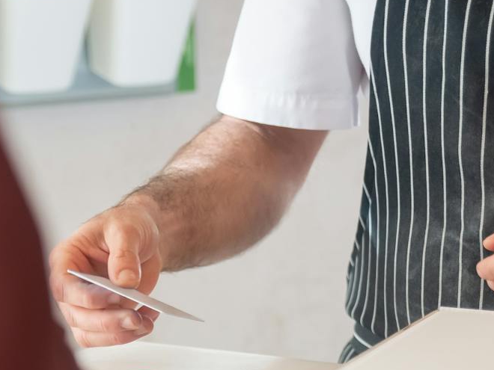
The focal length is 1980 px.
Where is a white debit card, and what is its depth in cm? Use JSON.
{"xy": [136, 296], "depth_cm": 110.6}
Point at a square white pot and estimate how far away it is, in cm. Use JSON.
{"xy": [31, 23], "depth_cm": 185.2}
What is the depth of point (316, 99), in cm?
146.5
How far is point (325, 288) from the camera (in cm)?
228.8
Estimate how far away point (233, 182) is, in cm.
146.2
